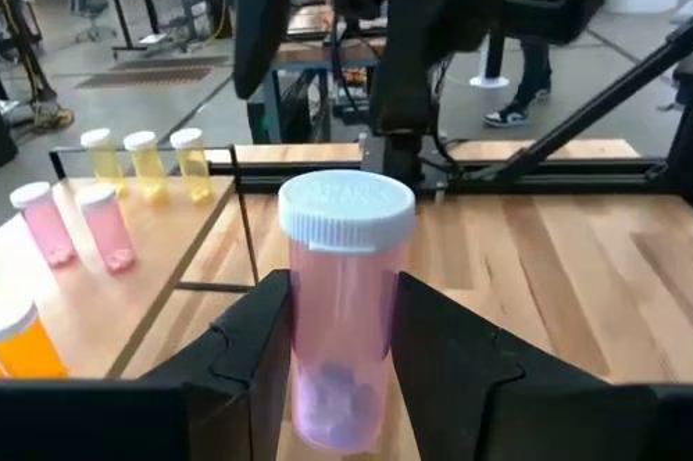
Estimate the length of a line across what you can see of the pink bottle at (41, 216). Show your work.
Actual span ≈ 6.5 cm
Endpoints: (26, 185), (65, 264)
Apparent span = √((65 - 26)² + (264 - 185)²) = 88 px
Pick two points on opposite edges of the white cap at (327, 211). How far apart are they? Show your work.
Actual span ≈ 2.8 cm
Endpoints: (279, 211), (414, 211)
Apparent span = 414 - 279 = 135 px
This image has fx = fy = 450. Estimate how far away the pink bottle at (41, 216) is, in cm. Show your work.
Depth = focal length × actual span / apparent span = 450 × 6.5 / 88 = 33.2 cm
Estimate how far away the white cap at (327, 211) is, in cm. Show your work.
Depth = focal length × actual span / apparent span = 450 × 2.8 / 135 = 9.3 cm
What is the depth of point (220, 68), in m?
4.136
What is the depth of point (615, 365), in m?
0.383
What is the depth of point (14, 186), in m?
2.679
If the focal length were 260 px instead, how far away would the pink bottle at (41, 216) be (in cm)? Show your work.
Depth = focal length × actual span / apparent span = 260 × 6.5 / 88 = 19.2 cm
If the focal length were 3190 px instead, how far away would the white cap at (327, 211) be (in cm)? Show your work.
Depth = focal length × actual span / apparent span = 3190 × 2.8 / 135 = 66.2 cm
